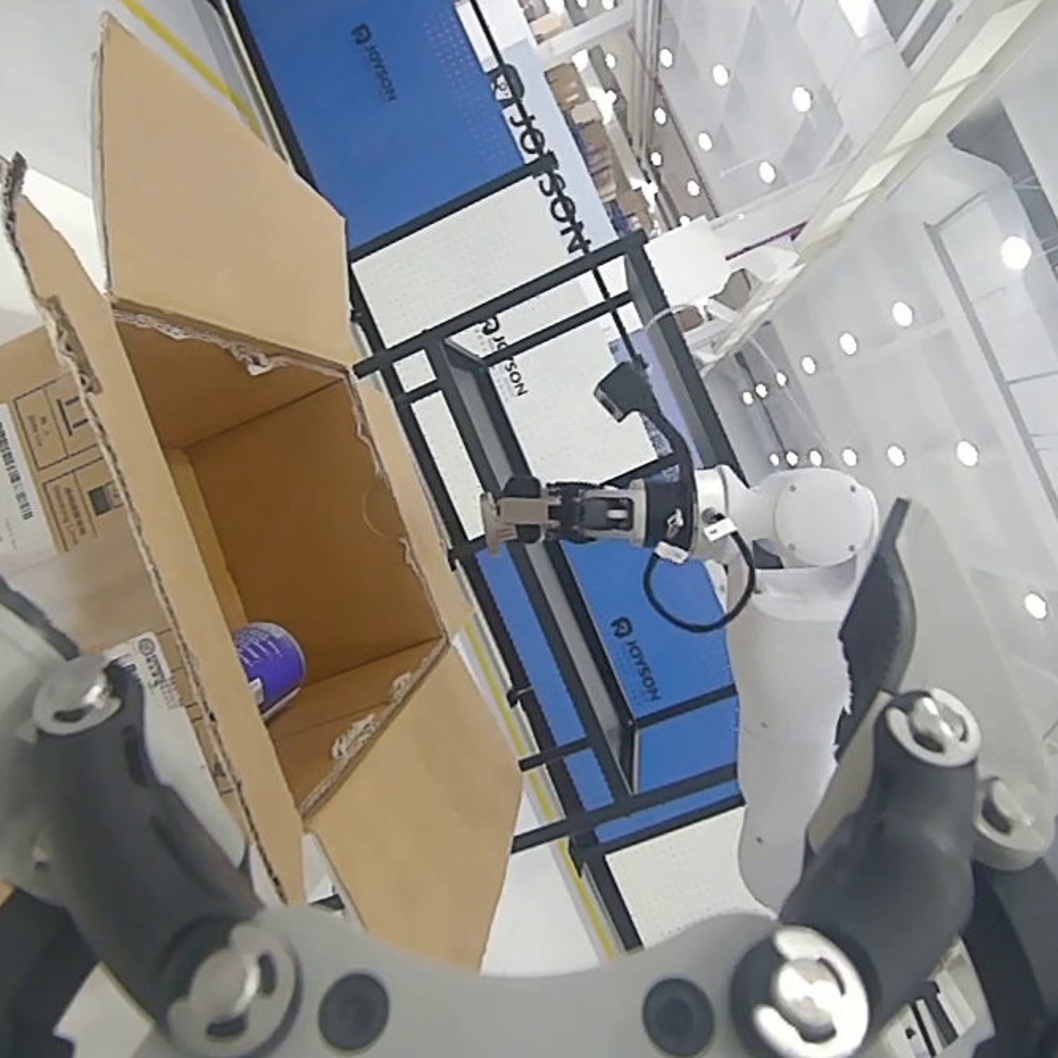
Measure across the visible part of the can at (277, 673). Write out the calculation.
Physical span ≈ 5.6 cm
Edges: (259, 623), (287, 701)
Span in the image = √((287 - 259)² + (701 - 623)²) = 83 px
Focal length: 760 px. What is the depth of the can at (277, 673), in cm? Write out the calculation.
Distance from the camera = focal length · physical span / span in the image = 760 · 5.6 / 83 = 51.3 cm
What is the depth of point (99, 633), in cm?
30.9
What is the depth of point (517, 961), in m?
2.323
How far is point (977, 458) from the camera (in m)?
5.477
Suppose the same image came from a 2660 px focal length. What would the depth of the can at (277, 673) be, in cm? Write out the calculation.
Distance from the camera = focal length · physical span / span in the image = 2660 · 5.6 / 83 = 179.5 cm
